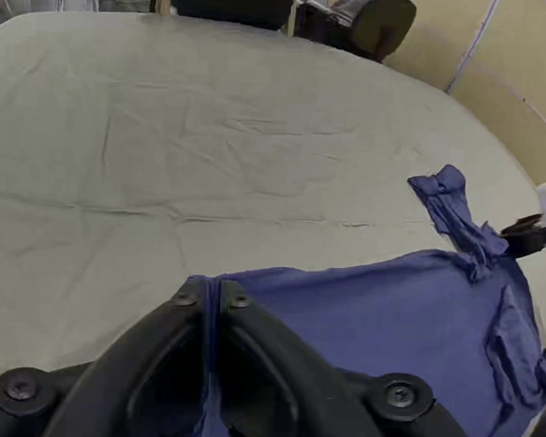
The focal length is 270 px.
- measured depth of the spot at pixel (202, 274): 20 cm
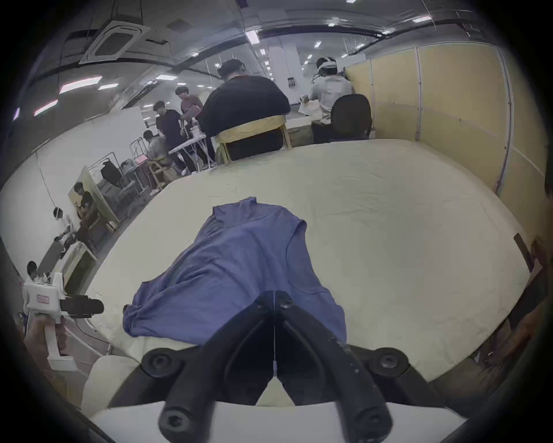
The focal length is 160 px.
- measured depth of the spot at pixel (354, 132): 124 cm
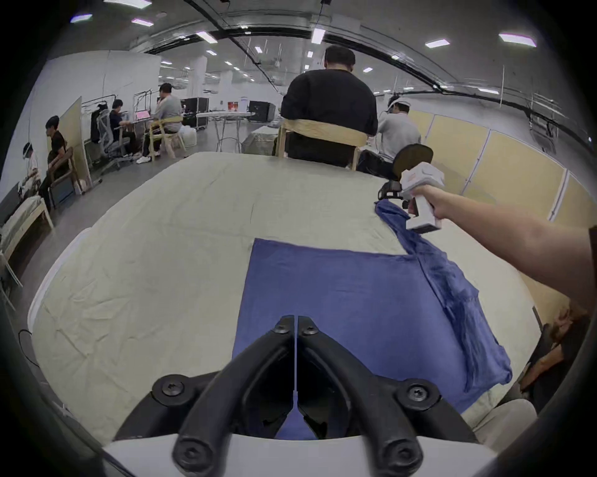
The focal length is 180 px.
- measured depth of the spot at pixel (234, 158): 78 cm
